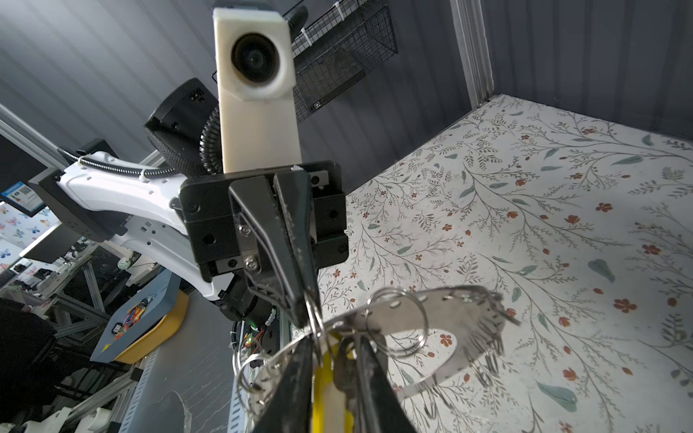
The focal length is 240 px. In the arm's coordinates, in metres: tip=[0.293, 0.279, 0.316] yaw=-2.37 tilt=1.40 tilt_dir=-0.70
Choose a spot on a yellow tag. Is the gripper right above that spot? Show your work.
Yellow tag: pixel (323, 397)
Going straight down, the gripper lands at: (331, 349)
Offset right in the picture ≈ 0.001 m
Offset up in the picture ≈ -0.018 m
Picture right, in the arm's axes = (cos(yaw), sin(yaw)) = (cos(-2.37), sin(-2.37)) = (-0.717, -0.697)
Picture up, in the arm's axes = (-sin(yaw), cos(yaw)) = (0.697, -0.717)
Move = offset right · picture right + offset up · picture up = 0.001 · (-0.717, -0.697) + (-0.018) · (0.697, -0.717) = (-0.013, 0.012) m
Target = tip + move = (0.293, 0.279) + (-0.013, 0.012) = (0.280, 0.291) m
Distance to move = √((-0.013)² + 0.012²) = 0.018 m
Lined up (within 0.02 m)? 0.018 < 0.02, so yes
